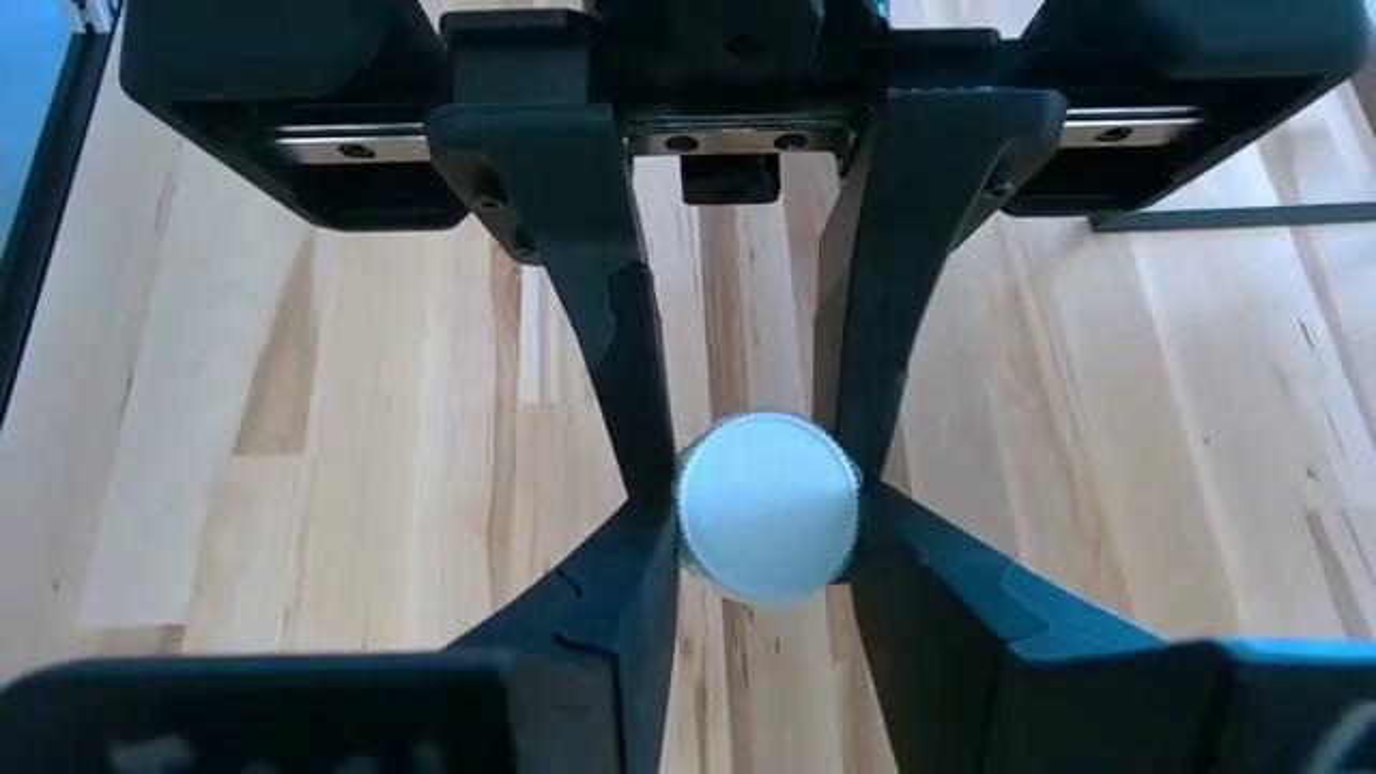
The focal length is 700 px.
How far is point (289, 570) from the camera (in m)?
0.293
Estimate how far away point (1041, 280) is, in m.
0.352
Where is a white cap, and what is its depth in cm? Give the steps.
Pixel: (766, 484)
Opposite edges: (767, 413), (767, 605)
Apparent size = 605 − 413 = 192 px
Real size ≈ 2.6 cm
Depth = focal length × real size ÷ apparent size = 700 × 2.6 ÷ 192 = 9.5 cm
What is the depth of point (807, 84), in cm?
11.9
